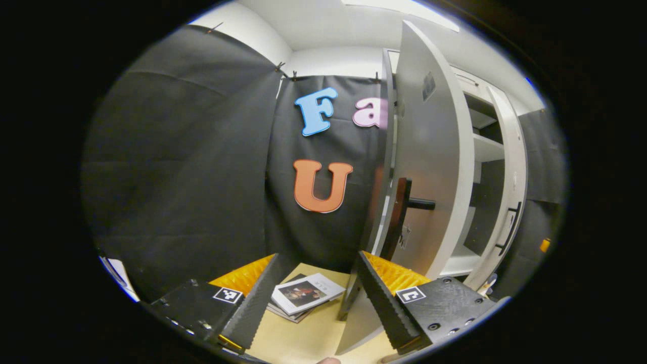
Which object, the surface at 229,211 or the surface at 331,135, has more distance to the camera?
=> the surface at 331,135
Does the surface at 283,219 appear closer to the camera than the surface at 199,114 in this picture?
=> no
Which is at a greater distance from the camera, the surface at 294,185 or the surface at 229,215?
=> the surface at 294,185
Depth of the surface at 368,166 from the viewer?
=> about 33.3 inches
